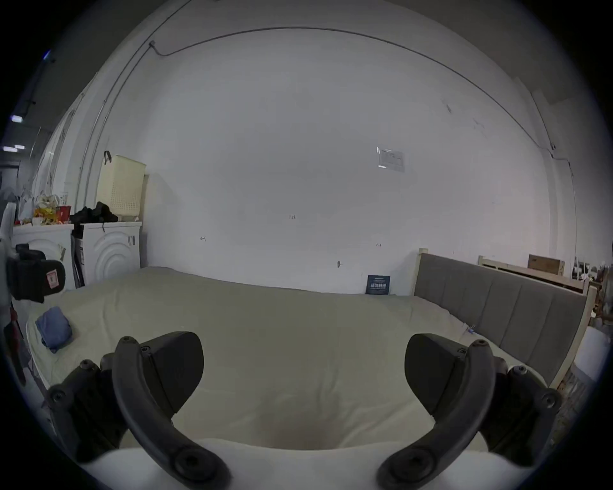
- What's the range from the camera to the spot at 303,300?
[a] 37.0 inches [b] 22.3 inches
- [a] 37.0 inches
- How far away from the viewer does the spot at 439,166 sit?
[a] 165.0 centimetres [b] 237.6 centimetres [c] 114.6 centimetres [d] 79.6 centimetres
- [c] 114.6 centimetres
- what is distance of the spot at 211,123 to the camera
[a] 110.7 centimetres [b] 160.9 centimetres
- [a] 110.7 centimetres
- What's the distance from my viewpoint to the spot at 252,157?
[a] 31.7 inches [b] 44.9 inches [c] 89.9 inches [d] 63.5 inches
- [b] 44.9 inches
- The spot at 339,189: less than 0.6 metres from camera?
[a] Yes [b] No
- [b] No
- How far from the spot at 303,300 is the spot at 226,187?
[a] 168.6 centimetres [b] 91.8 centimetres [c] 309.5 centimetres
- [b] 91.8 centimetres
